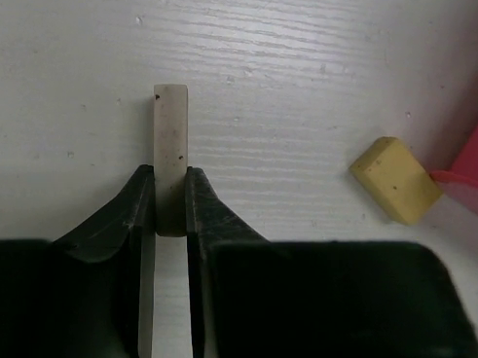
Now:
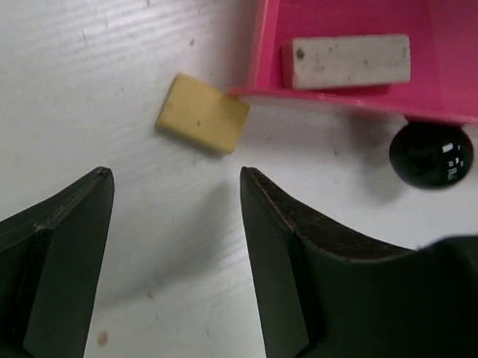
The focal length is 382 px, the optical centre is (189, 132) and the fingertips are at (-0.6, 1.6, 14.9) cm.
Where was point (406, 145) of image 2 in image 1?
out of view
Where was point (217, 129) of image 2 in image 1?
[408, 200]
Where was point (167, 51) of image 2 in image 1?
[385, 112]
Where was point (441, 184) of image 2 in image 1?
out of view
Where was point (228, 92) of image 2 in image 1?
[430, 172]
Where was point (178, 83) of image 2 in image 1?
[393, 145]
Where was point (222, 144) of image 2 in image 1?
[405, 214]
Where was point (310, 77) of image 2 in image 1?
out of view
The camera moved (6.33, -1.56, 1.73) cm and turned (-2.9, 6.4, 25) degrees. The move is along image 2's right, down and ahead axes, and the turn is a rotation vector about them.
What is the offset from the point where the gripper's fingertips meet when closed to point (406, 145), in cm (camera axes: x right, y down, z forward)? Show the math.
Same point in image 1: out of view, so can't triangulate
Depth ~ 15.4 cm
Right of the camera = (x - centre x) * depth / focal length = (406 - 189) * 15.4 / 382 = 8.7 cm
Down from the camera = (y - centre y) * depth / focal length = (145 - 132) * 15.4 / 382 = 0.5 cm
Offset = (right, down, depth) - fingertips = (8.7, 0.5, 15.4) - (-0.6, 1.6, 14.9) = (9.3, -1.1, 0.5) cm
Between the fingers? no
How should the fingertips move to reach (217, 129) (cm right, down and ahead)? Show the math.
Same point in image 1: (408, 200)
Lens distortion: small
Corrected for the turn = (408, 200) rotated by (2.9, -6.4, -25) degrees = (359, 93)
Shift in x = 359 - 217 = 142 px
Pixels from centre = 359 - 189 = 170 px
Depth = (focal length * move right - pixels from centre * move ahead) / shift = (382 * 6.33 - 170 * 1.73) / 142 = (2418.06 - 294.1) / 142 = 2123.96 / 142 = 15.0 cm
Right of the camera = (x - centre x) * depth / focal length = (217 - 189) * 15.0 / 382 = 1.1 cm
Down from the camera = (y - centre y) * depth / focal length = (129 - 132) * 15.0 / 382 = -0.1 cm
Offset = (right, down, depth) - fingertips = (1.1, -0.1, 15.0) - (-0.6, 1.6, 14.9) = (1.7, -1.7, 0.1) cm
Between the fingers? maybe
